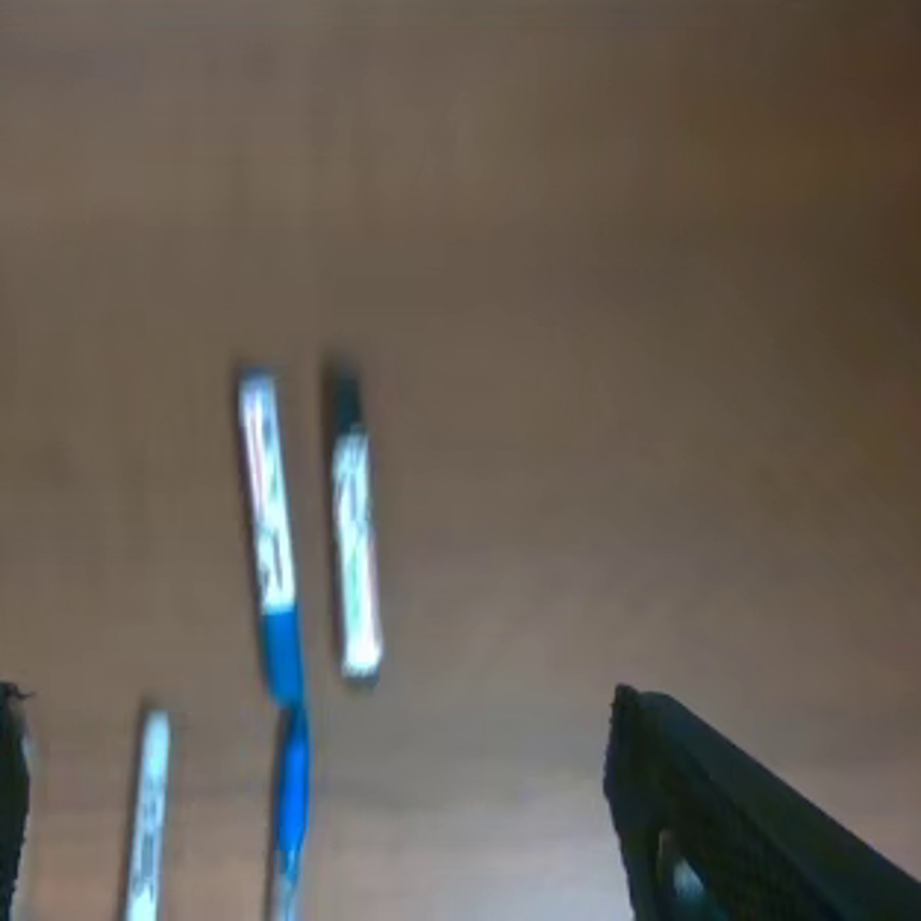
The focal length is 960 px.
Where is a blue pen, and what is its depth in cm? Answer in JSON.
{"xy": [283, 657], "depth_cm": 40.1}
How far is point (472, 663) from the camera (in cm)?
41.6
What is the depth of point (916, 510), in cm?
44.6
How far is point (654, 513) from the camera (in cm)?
43.7
